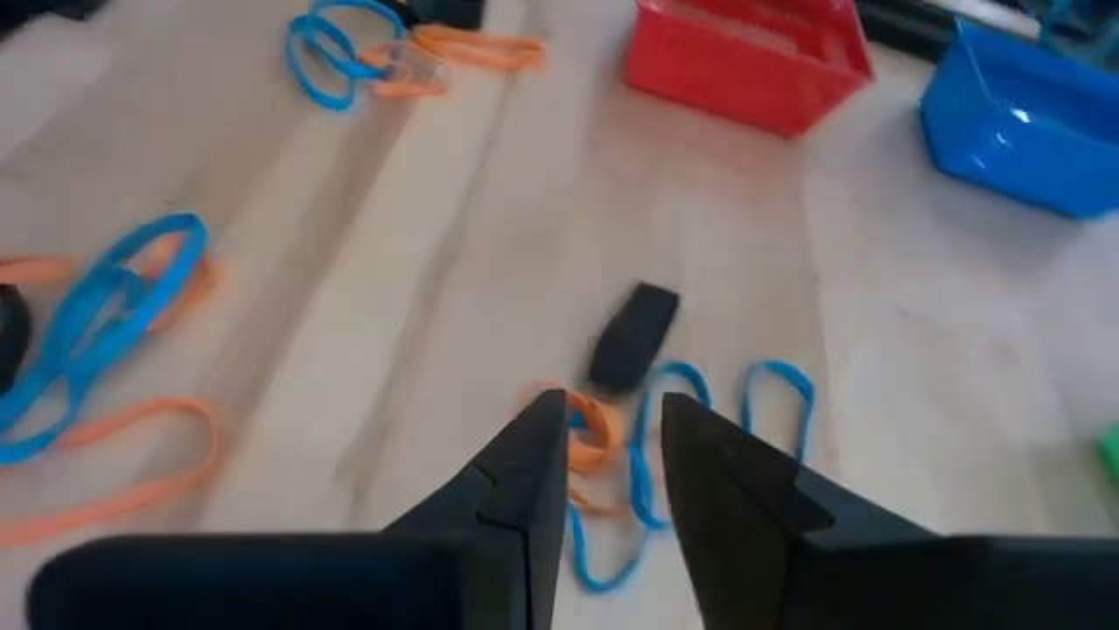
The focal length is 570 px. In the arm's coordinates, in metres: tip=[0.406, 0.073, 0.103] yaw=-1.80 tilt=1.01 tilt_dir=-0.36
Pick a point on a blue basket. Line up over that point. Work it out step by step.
Blue basket: at (1051, 133)
Spot straight below the gripper: (530, 556)
Error right in the image ≈ 0.320 m
Error up in the image ≈ 0.257 m
Image right, in the arm's axes = (cos(yaw), sin(yaw)) = (cos(-1.80), sin(-1.80)) = (-0.227, -0.974)
Image up, in the arm's axes = (-sin(yaw), cos(yaw)) = (0.974, -0.227)
Move = error right · image right + error up · image up = 0.320 · (-0.227, -0.974) + 0.257 · (0.974, -0.227) = (0.178, -0.370) m
Goal = tip + move = (0.406, 0.073) + (0.178, -0.370) = (0.584, -0.297) m
Distance to move = √(0.178² + (-0.370)²) = 0.411 m
Lined up to begin with (within 0.02 m)? 0.411 ≥ 0.02, so no
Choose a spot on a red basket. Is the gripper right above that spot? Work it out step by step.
Red basket: at (759, 60)
Spot straight below the gripper: (530, 556)
Error right in the image ≈ 0.119 m
Error up in the image ≈ 0.269 m
Image right, in the arm's axes = (cos(yaw), sin(yaw)) = (cos(-1.80), sin(-1.80)) = (-0.227, -0.974)
Image up, in the arm's axes = (-sin(yaw), cos(yaw)) = (0.974, -0.227)
Move = error right · image right + error up · image up = 0.119 · (-0.227, -0.974) + 0.269 · (0.974, -0.227) = (0.235, -0.177) m
Goal = tip + move = (0.406, 0.073) + (0.235, -0.177) = (0.641, -0.104) m
Distance to move = √(0.235² + (-0.177)²) = 0.294 m
Lined up (within 0.02 m)? 0.294 ≥ 0.02, so no
